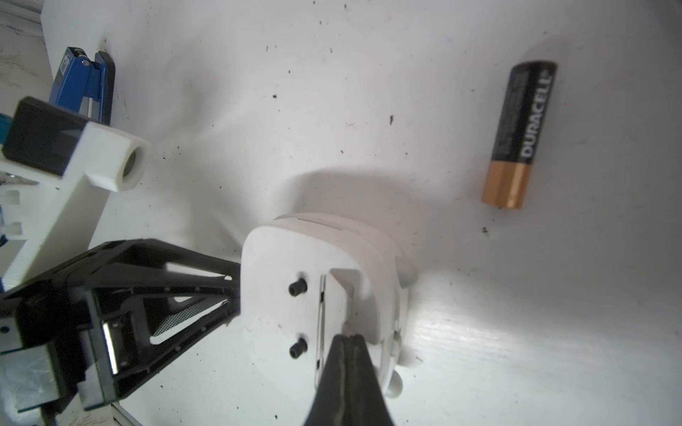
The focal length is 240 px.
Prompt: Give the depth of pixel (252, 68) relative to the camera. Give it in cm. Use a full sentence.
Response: The depth of pixel (252, 68) is 16.4 cm.

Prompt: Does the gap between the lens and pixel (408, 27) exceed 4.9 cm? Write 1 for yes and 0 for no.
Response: 1

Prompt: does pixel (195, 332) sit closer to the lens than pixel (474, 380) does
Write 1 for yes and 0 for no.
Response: 0

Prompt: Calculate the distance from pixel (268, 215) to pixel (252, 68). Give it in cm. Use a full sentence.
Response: The direct distance between pixel (268, 215) and pixel (252, 68) works out to 9.5 cm.

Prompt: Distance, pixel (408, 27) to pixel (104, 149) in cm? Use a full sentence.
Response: Pixel (104, 149) lies at a distance from pixel (408, 27) of about 16.6 cm.

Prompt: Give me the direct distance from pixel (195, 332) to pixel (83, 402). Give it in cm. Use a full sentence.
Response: Pixel (195, 332) and pixel (83, 402) sit about 5.2 cm from each other.

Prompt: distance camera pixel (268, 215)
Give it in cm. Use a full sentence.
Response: From the viewpoint of this photo, pixel (268, 215) is 17.2 cm away.

